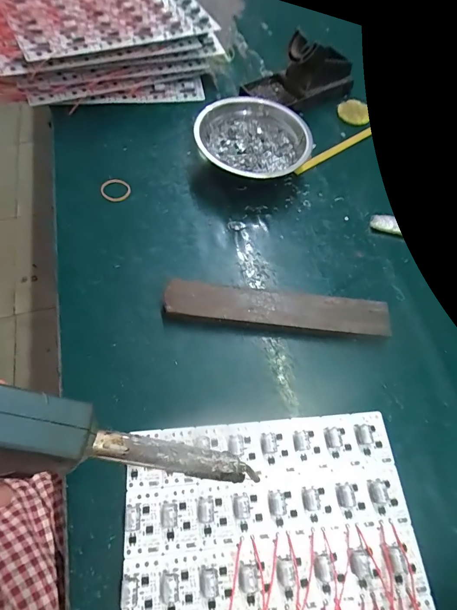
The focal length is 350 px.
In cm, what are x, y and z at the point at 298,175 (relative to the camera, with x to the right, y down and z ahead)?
(8.2, -15.0, 40.2)

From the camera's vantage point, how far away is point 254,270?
0.337 meters

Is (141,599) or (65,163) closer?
(141,599)

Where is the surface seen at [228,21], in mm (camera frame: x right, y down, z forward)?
(0, -404, 492)

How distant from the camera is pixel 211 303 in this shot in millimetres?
302

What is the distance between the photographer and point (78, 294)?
1.038ft

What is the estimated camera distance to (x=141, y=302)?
315mm

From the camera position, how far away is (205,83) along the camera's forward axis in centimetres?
45.1

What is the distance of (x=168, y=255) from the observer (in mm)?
339

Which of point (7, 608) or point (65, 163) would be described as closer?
point (7, 608)

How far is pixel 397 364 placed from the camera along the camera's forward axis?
30.7 centimetres

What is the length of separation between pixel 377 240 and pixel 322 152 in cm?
13.5

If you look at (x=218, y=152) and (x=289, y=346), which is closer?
(x=289, y=346)

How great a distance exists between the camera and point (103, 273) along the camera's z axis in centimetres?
32.9

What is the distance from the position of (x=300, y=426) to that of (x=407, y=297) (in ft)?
0.553

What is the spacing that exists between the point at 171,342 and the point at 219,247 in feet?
0.356

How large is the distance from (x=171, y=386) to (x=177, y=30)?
1.304 feet

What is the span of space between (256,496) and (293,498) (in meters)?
0.028

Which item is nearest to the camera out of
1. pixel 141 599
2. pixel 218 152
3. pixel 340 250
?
pixel 141 599

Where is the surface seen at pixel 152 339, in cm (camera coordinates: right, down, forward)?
(-6.6, 3.0, 30.1)

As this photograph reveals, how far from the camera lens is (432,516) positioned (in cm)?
25.8

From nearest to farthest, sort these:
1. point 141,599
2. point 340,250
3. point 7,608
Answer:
point 141,599, point 7,608, point 340,250

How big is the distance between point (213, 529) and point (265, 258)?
0.234 metres
